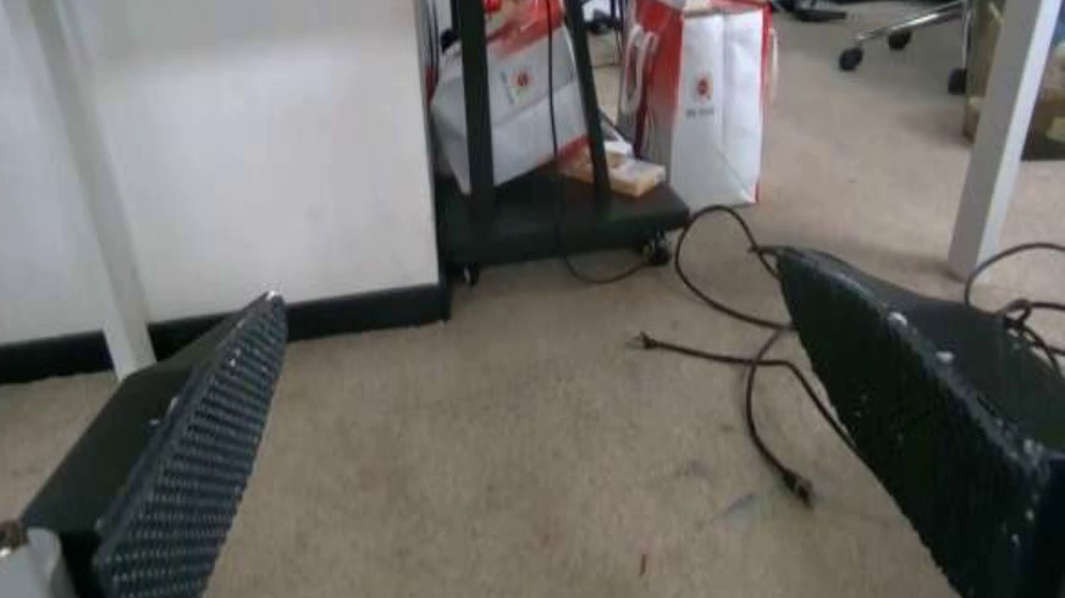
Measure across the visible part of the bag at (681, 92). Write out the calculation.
Actual span ≈ 27.8 cm
Edges: (622, 86), (766, 102)
Span in the image = √((766 − 622)² + (102 − 86)²) = 145 px
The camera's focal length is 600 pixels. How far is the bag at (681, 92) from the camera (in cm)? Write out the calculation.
Depth = focal length × actual span ÷ span in the image = 600 × 27.8 ÷ 145 = 115.0 cm
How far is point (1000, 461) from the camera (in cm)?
6.9
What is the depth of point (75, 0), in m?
0.749
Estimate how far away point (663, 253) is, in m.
1.010
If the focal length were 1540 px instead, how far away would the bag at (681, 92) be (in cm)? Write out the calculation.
Depth = focal length × actual span ÷ span in the image = 1540 × 27.8 ÷ 145 = 295.3 cm
